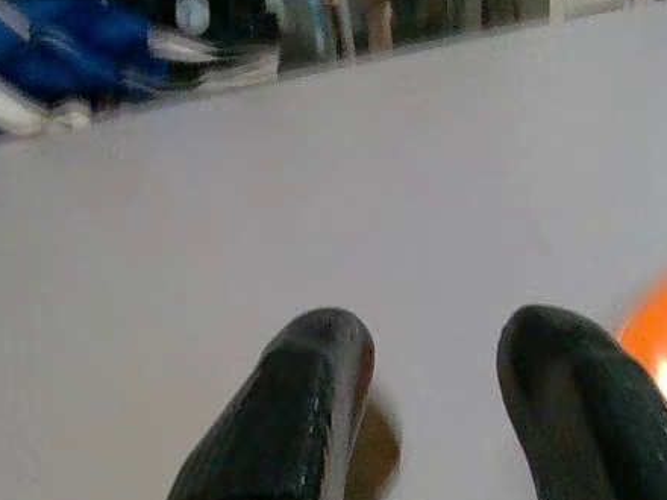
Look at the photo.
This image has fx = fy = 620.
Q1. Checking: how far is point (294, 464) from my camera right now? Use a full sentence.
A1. The z-distance from the camera to point (294, 464) is 6.1 cm.

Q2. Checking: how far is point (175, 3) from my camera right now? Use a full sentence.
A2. The z-distance from the camera to point (175, 3) is 89.9 cm.

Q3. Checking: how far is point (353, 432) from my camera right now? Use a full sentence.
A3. The z-distance from the camera to point (353, 432) is 9.3 cm.

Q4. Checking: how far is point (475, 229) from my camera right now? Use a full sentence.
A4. The z-distance from the camera to point (475, 229) is 33.0 cm.

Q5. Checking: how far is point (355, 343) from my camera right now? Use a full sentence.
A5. The z-distance from the camera to point (355, 343) is 9.7 cm.

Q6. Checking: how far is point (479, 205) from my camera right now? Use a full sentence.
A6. The z-distance from the camera to point (479, 205) is 35.4 cm.

